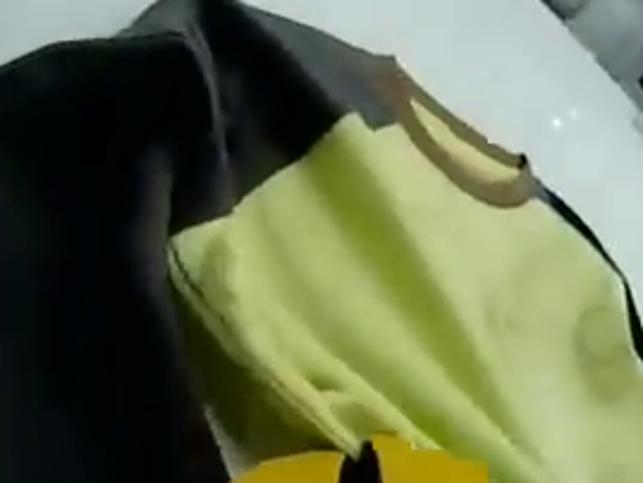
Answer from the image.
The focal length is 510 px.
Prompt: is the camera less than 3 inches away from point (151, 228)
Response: No.

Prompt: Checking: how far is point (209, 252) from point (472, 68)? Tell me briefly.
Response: Straight-line distance, point (209, 252) to point (472, 68): 12.7 inches.

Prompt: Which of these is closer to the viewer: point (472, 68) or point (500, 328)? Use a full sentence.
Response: Of point (472, 68) and point (500, 328), the one in front from the camera's view is point (500, 328).

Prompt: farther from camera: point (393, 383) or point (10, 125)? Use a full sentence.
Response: Given point (393, 383) and point (10, 125), the farther one from the lens is point (393, 383).

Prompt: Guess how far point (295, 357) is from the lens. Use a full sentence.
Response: Relative to the camera, point (295, 357) sits at a depth of 5.4 inches.

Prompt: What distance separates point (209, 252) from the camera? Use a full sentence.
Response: The camera sees point (209, 252) at a depth of 5.3 inches.

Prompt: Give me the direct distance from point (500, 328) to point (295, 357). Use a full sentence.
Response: Measured in 3D, the distance from point (500, 328) to point (295, 357) is 4.5 inches.

